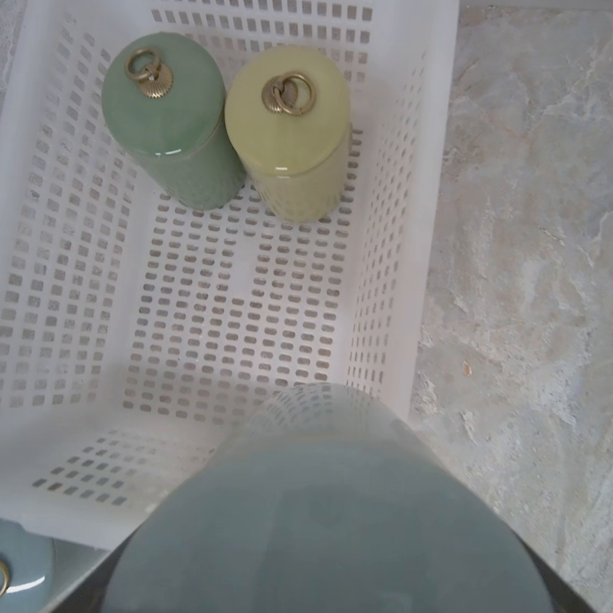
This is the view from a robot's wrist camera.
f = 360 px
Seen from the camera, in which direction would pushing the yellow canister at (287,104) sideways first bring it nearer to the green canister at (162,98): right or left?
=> Left.
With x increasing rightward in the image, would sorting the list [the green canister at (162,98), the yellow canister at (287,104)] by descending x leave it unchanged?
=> No.
